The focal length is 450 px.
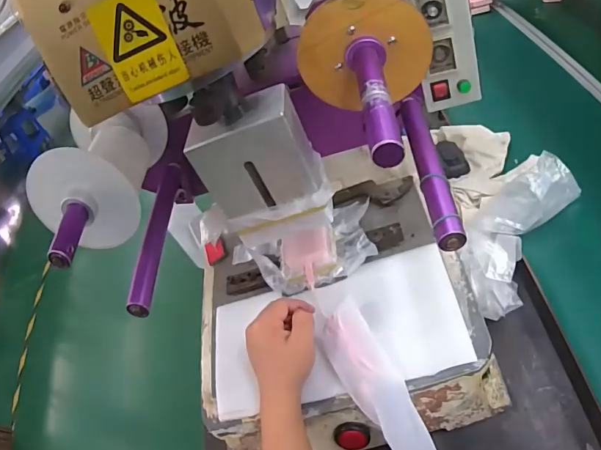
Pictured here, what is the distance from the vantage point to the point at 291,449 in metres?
0.478

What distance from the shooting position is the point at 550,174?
55.4 cm

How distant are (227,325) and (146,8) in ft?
1.539

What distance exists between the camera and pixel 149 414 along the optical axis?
82.50 inches

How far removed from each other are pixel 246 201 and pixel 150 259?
0.449 feet

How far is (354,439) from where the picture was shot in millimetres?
517

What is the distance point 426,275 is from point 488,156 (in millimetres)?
255

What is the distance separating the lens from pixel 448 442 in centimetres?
51.0

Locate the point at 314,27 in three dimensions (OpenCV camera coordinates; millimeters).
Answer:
(6, -203, 439)

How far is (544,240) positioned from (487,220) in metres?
0.091

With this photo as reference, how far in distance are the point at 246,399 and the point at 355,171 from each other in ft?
1.306

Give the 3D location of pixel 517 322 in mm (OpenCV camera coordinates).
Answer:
(300, 143, 575)

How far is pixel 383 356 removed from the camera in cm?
51.0

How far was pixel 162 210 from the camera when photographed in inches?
22.87

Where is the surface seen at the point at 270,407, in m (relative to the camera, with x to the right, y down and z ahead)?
(-0.044, 0.209, 0.495)

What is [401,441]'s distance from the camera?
454 mm

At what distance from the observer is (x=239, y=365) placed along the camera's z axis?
0.595 m

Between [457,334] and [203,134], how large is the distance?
372 mm
